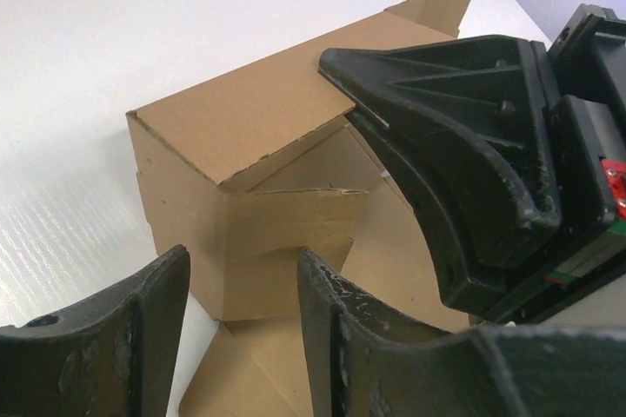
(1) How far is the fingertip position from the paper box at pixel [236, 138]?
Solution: 4.6 cm
